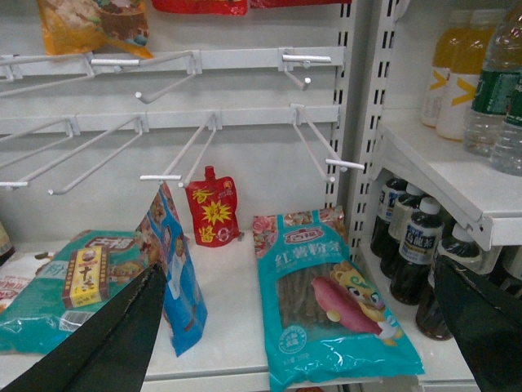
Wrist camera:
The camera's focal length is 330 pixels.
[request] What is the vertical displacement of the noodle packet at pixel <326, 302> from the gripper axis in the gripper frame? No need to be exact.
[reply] down 0.31 m
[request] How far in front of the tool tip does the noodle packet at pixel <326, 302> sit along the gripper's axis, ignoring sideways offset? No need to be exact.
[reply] about 0.27 m
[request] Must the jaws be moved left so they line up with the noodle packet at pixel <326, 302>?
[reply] no
